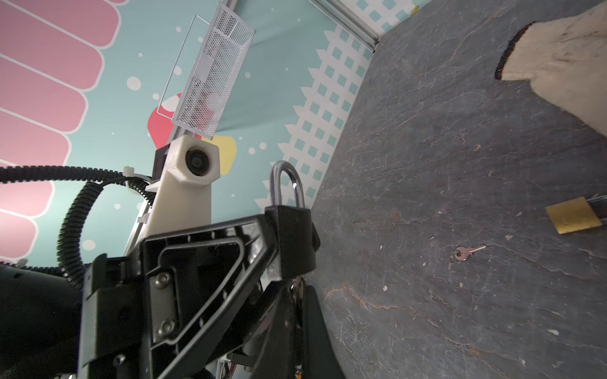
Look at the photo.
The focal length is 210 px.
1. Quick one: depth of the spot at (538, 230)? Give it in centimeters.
20.0 cm
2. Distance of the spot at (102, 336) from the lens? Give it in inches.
3.7 in
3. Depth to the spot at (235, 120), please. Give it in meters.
0.623 m
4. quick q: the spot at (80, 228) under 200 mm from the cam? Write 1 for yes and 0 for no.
1
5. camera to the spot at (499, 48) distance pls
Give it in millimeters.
295 mm
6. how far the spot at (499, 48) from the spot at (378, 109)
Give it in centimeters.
23.3 cm
